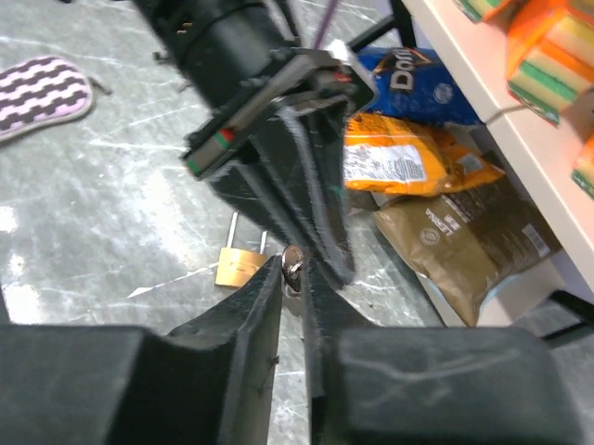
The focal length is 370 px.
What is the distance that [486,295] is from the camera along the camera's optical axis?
0.482 metres

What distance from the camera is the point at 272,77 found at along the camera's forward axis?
0.151m

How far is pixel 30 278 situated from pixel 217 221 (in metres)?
0.201

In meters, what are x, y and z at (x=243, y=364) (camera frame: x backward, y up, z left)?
(-0.068, -0.027, 0.011)

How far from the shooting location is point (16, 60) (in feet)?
1.471

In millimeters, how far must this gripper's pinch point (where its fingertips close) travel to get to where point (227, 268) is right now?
287

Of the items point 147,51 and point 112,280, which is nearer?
point 112,280

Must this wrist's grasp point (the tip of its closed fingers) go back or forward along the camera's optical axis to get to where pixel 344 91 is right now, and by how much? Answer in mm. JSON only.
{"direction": "forward", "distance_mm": 61}

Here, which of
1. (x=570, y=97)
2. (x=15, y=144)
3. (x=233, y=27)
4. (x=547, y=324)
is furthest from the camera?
(x=547, y=324)

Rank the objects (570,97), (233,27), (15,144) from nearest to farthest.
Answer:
(233,27) → (570,97) → (15,144)

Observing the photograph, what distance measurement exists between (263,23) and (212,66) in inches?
1.31

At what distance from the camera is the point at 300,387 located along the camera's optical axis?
41.2 centimetres

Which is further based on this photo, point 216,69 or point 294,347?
point 294,347

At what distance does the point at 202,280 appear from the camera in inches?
16.61

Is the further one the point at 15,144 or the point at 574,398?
the point at 574,398

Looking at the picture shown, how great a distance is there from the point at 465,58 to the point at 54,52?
1.647ft

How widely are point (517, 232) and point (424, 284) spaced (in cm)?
16.9

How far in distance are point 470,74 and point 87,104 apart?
1.449ft

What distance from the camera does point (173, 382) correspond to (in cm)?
4.2

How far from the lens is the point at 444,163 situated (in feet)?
1.647

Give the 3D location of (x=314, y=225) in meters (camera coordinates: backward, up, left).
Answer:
(-0.164, -0.002, -0.005)

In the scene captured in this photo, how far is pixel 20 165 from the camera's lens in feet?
1.324

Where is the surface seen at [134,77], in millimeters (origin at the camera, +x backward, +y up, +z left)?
(-495, 196, 232)

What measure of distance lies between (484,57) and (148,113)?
1.341 ft

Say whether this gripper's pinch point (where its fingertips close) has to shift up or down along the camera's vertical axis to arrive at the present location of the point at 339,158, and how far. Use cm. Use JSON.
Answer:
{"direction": "up", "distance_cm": 5.3}

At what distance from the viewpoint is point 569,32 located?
1.105 feet

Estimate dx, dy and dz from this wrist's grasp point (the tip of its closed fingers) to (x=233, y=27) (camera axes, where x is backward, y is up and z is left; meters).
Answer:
(-0.022, 0.110, 0.028)
